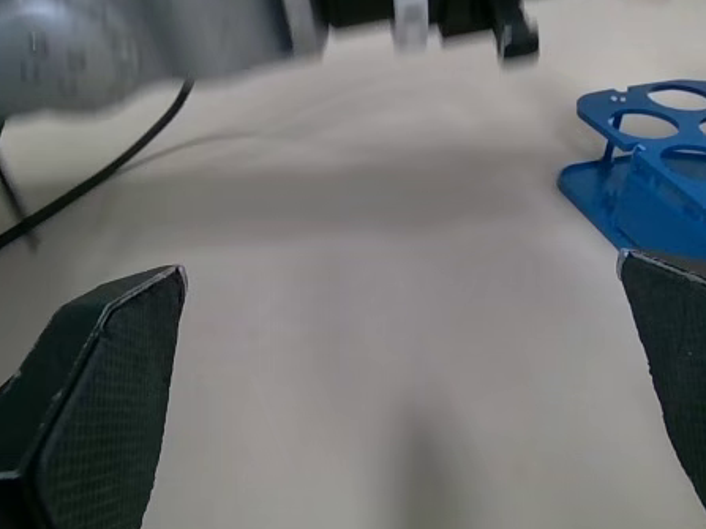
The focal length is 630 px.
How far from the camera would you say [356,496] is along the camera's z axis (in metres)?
0.182

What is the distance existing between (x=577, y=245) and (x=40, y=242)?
244 mm

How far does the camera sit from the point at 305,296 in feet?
0.814

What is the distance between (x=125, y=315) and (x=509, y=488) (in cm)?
14.1

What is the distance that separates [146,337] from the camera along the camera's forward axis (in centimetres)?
8.3

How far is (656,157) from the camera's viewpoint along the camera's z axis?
0.238 meters

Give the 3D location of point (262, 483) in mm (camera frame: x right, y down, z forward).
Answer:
(-27, 65, 186)

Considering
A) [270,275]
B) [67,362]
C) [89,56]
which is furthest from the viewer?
[270,275]

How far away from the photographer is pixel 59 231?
291mm

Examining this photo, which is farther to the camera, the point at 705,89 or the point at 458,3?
the point at 705,89

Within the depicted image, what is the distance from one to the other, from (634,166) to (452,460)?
13.7 cm

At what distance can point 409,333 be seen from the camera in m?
0.232

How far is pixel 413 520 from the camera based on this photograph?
0.176 metres

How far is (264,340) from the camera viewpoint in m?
0.231

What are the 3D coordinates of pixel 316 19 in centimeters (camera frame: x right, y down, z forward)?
(-1.2, -8.1, 20.3)

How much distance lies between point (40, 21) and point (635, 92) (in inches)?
9.60

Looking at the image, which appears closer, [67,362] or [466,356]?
[67,362]

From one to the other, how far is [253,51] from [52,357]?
160 mm

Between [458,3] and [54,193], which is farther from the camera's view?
[54,193]

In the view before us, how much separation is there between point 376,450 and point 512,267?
106 millimetres

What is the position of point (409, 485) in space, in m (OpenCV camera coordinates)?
(0.016, 0.065, 0.184)

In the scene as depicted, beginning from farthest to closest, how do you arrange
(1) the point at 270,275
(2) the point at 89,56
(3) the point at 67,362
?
(1) the point at 270,275 > (2) the point at 89,56 > (3) the point at 67,362

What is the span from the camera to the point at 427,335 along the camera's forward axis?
0.758 feet
